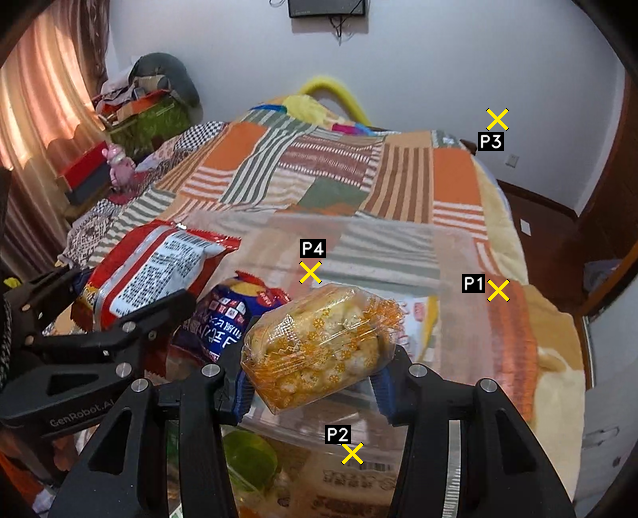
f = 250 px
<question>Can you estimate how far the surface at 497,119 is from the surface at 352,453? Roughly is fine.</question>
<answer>169 centimetres</answer>
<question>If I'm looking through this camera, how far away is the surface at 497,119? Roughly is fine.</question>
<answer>96 centimetres</answer>
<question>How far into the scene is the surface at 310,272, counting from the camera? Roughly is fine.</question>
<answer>25 centimetres</answer>
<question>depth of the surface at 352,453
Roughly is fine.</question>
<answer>13 centimetres</answer>
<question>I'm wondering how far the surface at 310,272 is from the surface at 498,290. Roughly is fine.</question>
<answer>20 centimetres</answer>
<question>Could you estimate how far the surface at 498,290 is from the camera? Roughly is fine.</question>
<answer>19 centimetres</answer>
